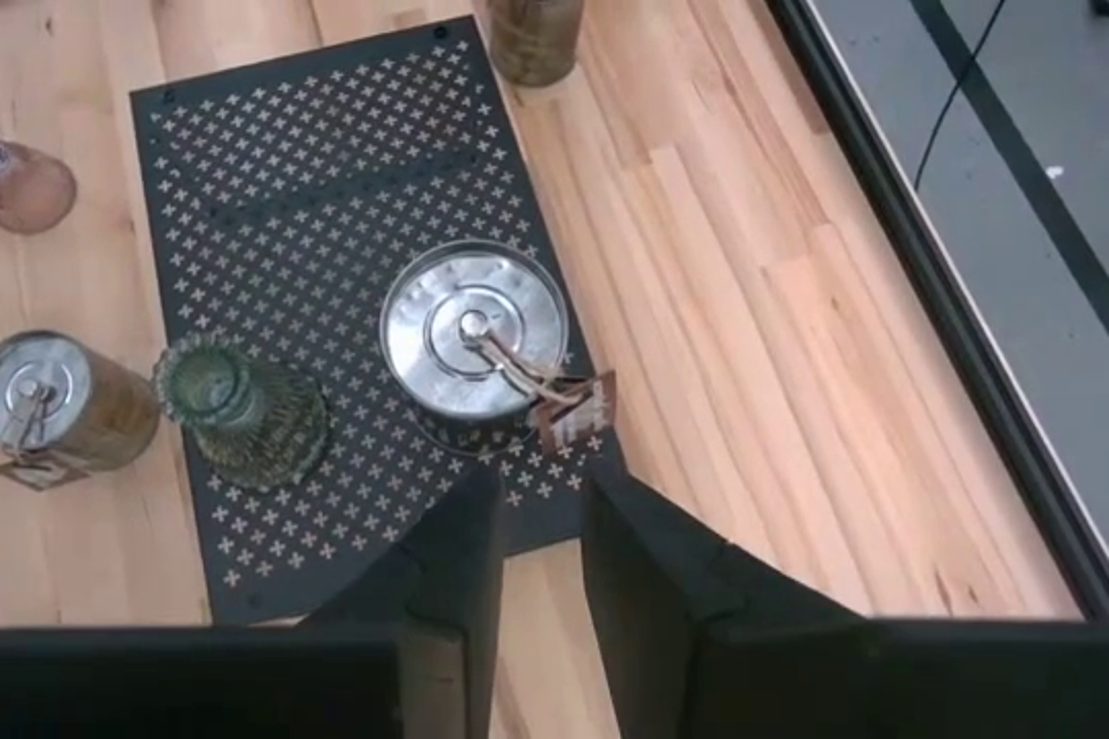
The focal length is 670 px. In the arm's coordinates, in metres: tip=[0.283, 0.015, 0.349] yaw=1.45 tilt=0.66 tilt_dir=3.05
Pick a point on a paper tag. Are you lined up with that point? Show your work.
Paper tag: pixel (576, 421)
Where the gripper would land if lowered vertically: (507, 556)
Error right in the image ≈ 0.025 m
Error up in the image ≈ 0.048 m
Image right, in the arm's axes = (cos(yaw), sin(yaw)) = (cos(1.45), sin(1.45)) = (0.121, 0.993)
Image up, in the arm's axes = (-sin(yaw), cos(yaw)) = (-0.993, 0.121)
Move = error right · image right + error up · image up = 0.025 · (0.121, 0.993) + 0.048 · (-0.993, 0.121) = (-0.045, 0.031) m
Target = tip + move = (0.283, 0.015) + (-0.045, 0.031) = (0.238, 0.046) m
Distance to move = √((-0.045)² + 0.031²) = 0.055 m
Lined up (within 0.02 m)? 0.055 ≥ 0.02, so no
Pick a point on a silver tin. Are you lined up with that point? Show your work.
Silver tin: pixel (64, 407)
Where the gripper would land if lowered vertically: (507, 556)
Error right in the image ≈ -0.269 m
Error up in the image ≈ 0.083 m
Image right, in the arm's axes = (cos(yaw), sin(yaw)) = (cos(1.45), sin(1.45)) = (0.121, 0.993)
Image up, in the arm's axes = (-sin(yaw), cos(yaw)) = (-0.993, 0.121)
Move = error right · image right + error up · image up = -0.269 · (0.121, 0.993) + 0.083 · (-0.993, 0.121) = (-0.115, -0.257) m
Target = tip + move = (0.283, 0.015) + (-0.115, -0.257) = (0.168, -0.242) m
Distance to move = √((-0.115)² + (-0.257)²) = 0.282 m
Lined up (within 0.02 m)? 0.282 ≥ 0.02, so no
